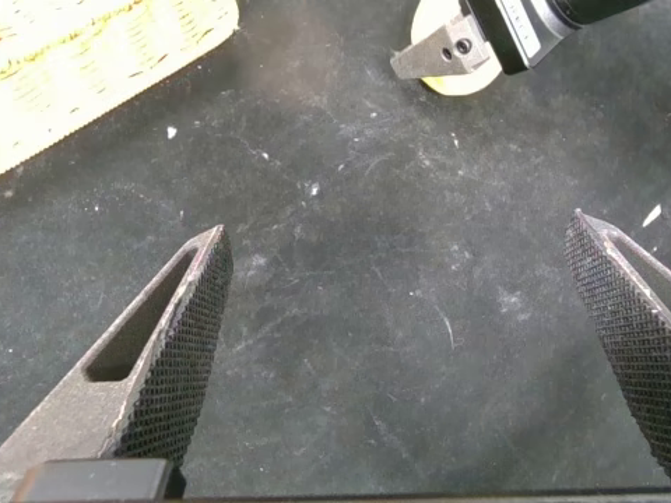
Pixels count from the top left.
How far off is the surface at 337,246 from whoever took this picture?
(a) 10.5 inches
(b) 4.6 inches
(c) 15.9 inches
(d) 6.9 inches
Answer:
a
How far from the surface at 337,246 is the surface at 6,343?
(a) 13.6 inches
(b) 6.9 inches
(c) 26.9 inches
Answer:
b
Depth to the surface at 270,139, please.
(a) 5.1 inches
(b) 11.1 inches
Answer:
b
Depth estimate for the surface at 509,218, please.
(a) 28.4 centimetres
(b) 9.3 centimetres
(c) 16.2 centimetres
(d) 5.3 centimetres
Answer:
a
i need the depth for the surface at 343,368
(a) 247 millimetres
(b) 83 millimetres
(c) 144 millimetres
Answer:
a
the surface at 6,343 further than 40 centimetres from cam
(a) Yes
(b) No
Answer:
b
